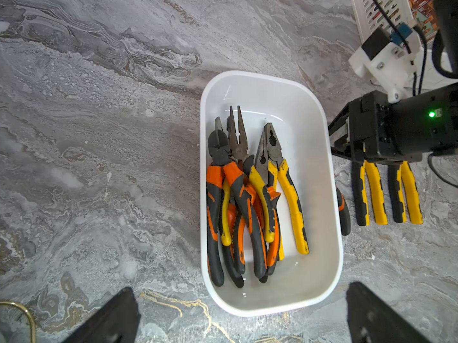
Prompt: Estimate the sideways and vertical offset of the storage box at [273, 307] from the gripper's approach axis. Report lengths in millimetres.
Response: You'd move 30 millimetres to the right and 117 millimetres down.

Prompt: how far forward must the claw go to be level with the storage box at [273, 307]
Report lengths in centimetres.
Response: 6.8 centimetres forward.

